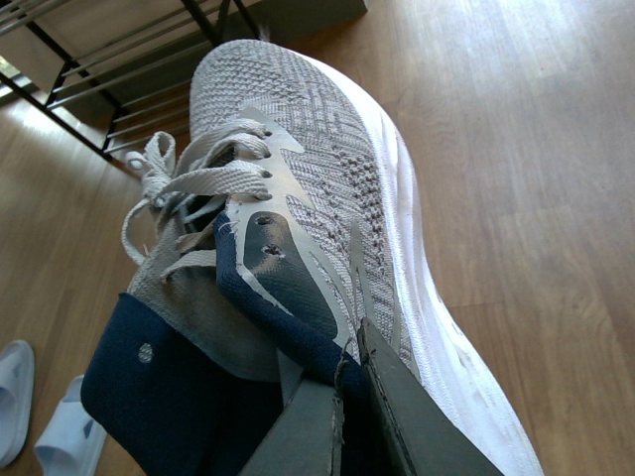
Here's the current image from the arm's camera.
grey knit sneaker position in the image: (x=309, y=189)
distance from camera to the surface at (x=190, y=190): 4.6 inches
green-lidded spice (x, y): not found
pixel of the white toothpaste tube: not in view
